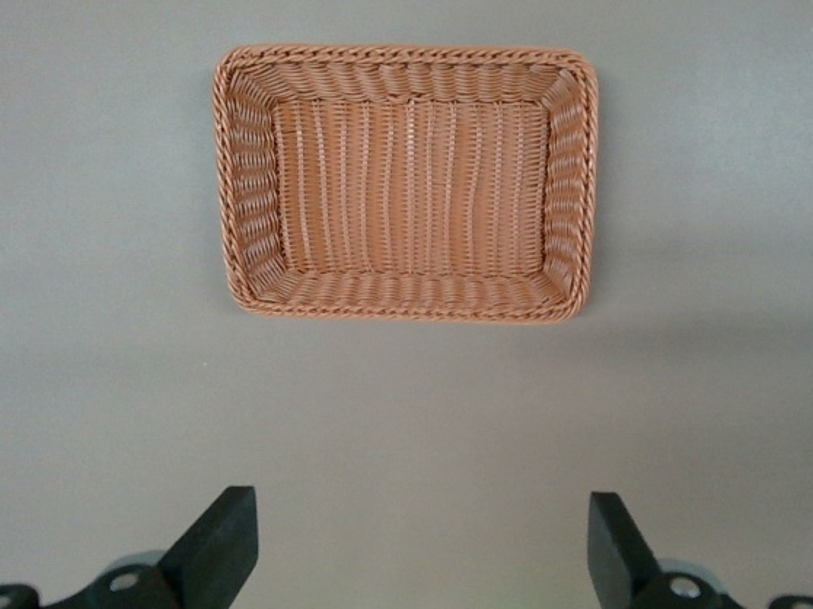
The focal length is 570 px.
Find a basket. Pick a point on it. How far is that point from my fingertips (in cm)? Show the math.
Where the fingertips would meet: pixel (423, 523), depth ≈ 16.4 cm
Basket: pixel (401, 179), depth ≈ 56.8 cm
Forward = object depth - fingertip depth = 56.8 - 16.4 = 40.4 cm
Right of the fingertips ≈ -4.8 cm
Down from the fingertips ≈ -19.2 cm
Distance = √(forward² + right² + down²) = √(40.4² + (-4.8)² + (-19.2)²) = 45.0 cm
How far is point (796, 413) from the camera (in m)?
0.61
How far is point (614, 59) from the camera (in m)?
0.54
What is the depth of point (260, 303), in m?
0.54
